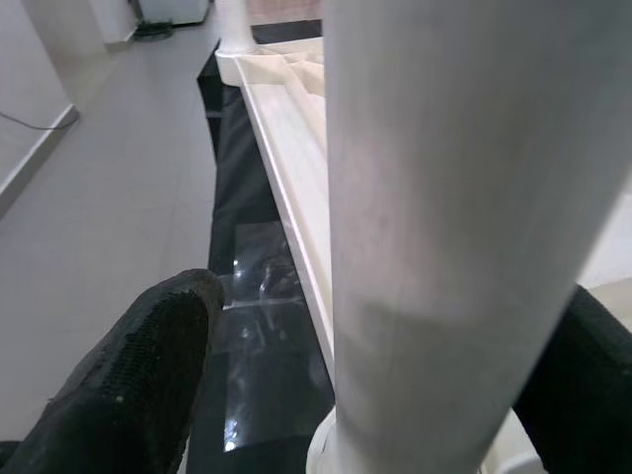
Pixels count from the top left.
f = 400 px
Seen from the camera, of the point at (600,314) and the point at (272,39) the further one is the point at (272,39).
Seen from the camera, of the point at (575,425) and the point at (276,81) the further one is the point at (276,81).
The point at (105,344) has a depth from the camera of 6.7 cm.
The 3D distance between the point at (600,314) and the point at (197,364) comes to 7.3 cm.
